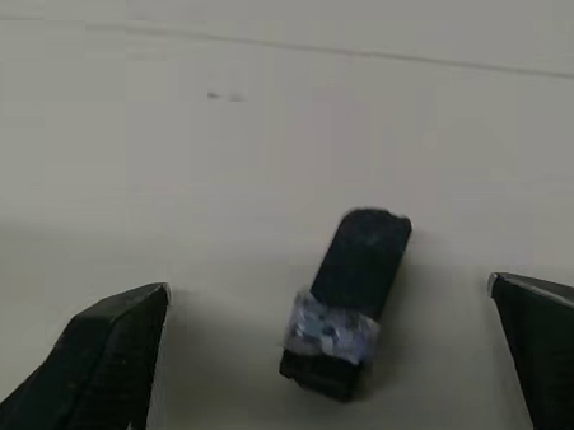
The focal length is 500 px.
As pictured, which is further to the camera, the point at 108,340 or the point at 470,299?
the point at 470,299

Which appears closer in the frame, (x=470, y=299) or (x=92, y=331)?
(x=92, y=331)

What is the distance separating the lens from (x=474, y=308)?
0.349 feet

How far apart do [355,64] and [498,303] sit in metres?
0.09

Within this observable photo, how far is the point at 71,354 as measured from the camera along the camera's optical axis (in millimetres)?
67

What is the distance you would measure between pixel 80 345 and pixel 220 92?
9.3 cm

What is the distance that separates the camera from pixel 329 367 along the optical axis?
0.09 meters

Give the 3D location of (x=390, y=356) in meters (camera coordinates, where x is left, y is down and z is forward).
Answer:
(-0.021, 0.029, 0.101)

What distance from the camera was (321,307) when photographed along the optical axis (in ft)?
0.31

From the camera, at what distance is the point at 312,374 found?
0.09 meters

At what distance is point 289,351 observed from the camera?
0.298 ft

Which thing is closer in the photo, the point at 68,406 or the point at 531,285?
the point at 68,406

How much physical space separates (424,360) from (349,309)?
2.1cm

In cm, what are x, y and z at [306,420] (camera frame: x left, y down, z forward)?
(-0.4, 3.9, 9.3)

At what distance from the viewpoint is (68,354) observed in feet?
0.22

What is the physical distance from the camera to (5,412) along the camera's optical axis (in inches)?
2.32

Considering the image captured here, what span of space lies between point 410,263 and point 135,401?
0.07m

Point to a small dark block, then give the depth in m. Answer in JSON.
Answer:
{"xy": [345, 304], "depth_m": 0.094}
